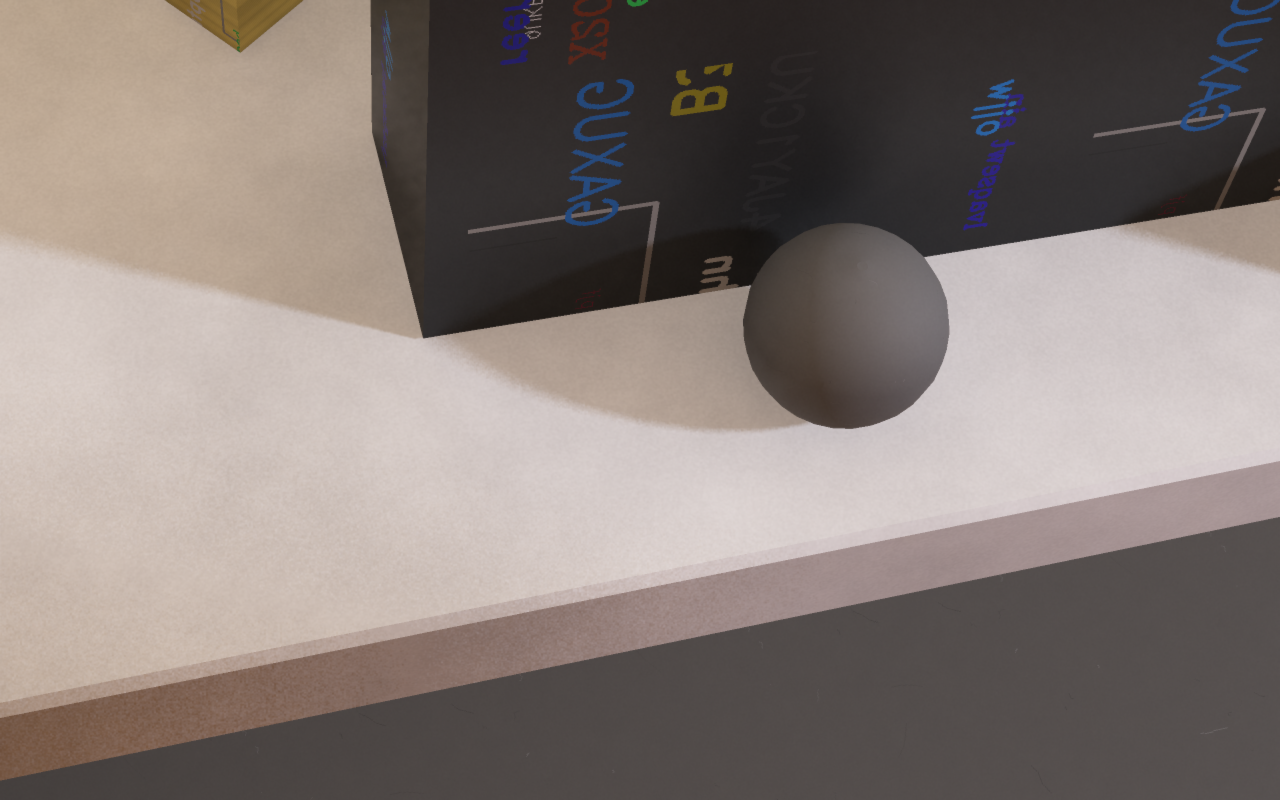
Q1. Along the viewing direction, how far away is the point at (481, 226)?
a: 86.2 centimetres b: 46.5 centimetres
A1. b

Q2. What's the distance from my viewpoint to the ball @ (846, 325)?
a: 10.2 centimetres b: 21.6 centimetres c: 45.9 centimetres
A2. c

Q3. How far from the camera would you say the point at (888, 438) is?
a: 105.9 centimetres b: 33.3 centimetres c: 49.0 centimetres d: 72.0 centimetres
A3. c

Q4. Find the distance between the point at (1205, 51) and the camera.
a: 98.3 centimetres b: 47.6 centimetres
A4. b

Q5. Tell me how far into the scene the point at (1146, 485) sits, measured from the camera.
a: 49.1 centimetres b: 11.8 centimetres c: 5.8 centimetres d: 24.0 centimetres
A5. a

Q6. Tell me if the point at (1091, 178) is nearer to the camera than 90 centimetres.
a: No b: Yes
A6. b

Q7. From the camera, how far is the point at (974, 12)?
a: 44.7 centimetres b: 92.0 centimetres
A7. a

Q8. What distance is the point at (779, 241) from the camera at?
a: 49.5 centimetres b: 32.6 centimetres
A8. a

